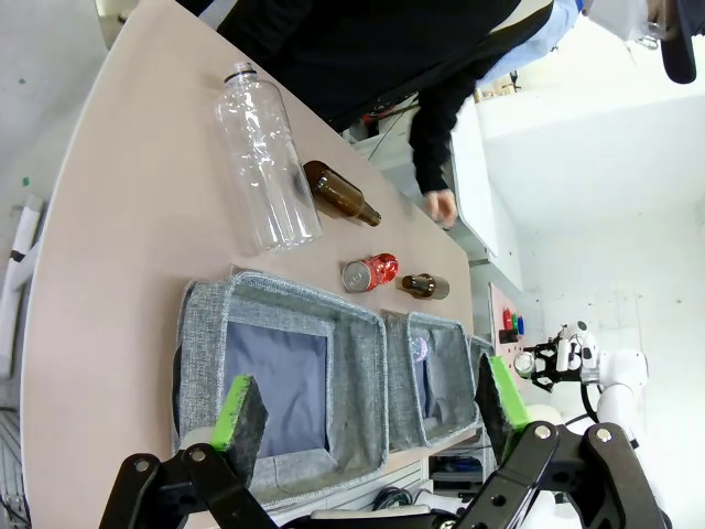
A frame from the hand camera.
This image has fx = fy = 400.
Query: In the real world, how wide is the red can located at <364, 274>, in centimeters? Return JSON.
Result: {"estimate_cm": 4.5}
